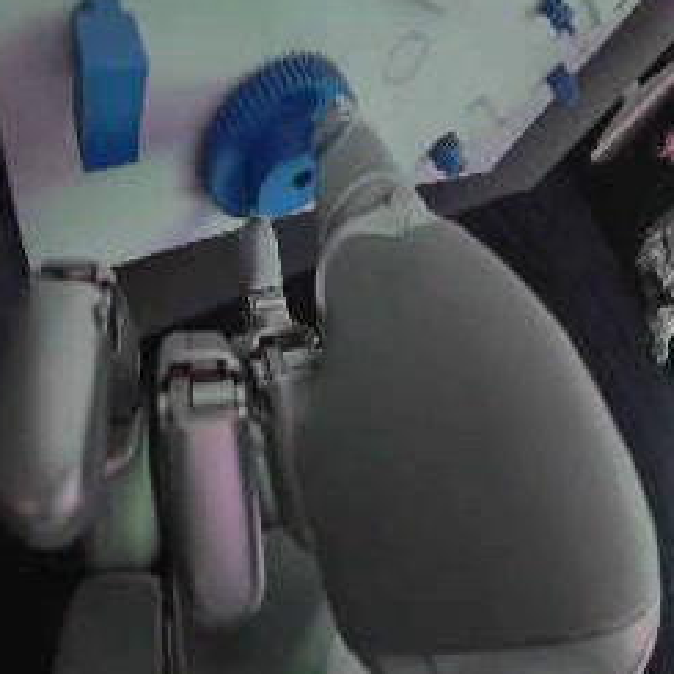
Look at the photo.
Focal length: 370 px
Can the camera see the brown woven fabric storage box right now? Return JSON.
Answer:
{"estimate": false}
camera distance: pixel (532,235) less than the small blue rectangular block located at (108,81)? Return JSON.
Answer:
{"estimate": false}
